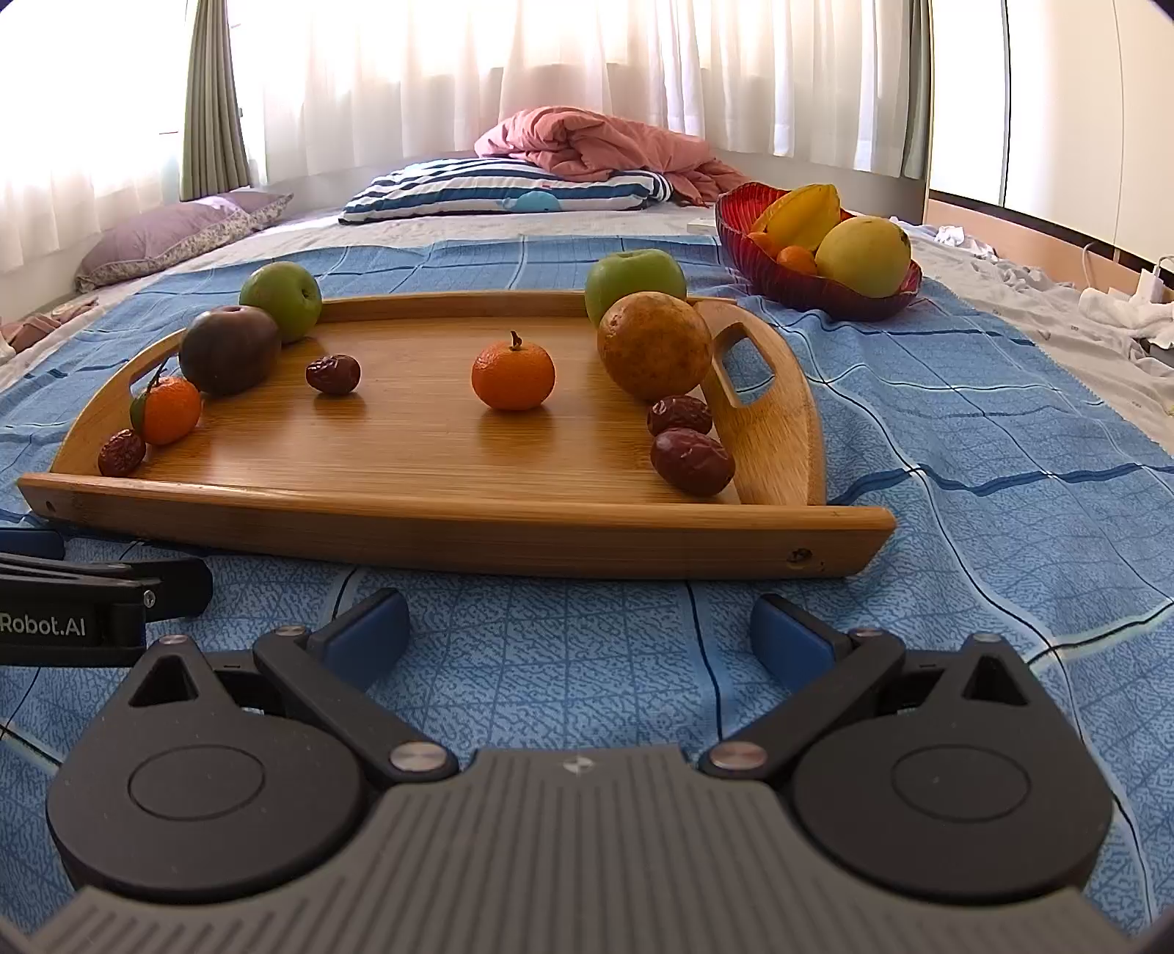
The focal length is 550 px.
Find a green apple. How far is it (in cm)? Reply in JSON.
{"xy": [646, 269], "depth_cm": 28.0}
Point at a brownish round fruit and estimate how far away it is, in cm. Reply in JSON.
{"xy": [654, 346], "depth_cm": 22.4}
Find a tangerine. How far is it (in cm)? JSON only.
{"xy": [511, 372], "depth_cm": 22.8}
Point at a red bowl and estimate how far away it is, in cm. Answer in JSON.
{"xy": [797, 289], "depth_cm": 41.6}
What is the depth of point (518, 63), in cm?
127.2
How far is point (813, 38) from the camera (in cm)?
117.6
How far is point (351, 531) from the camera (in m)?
0.155
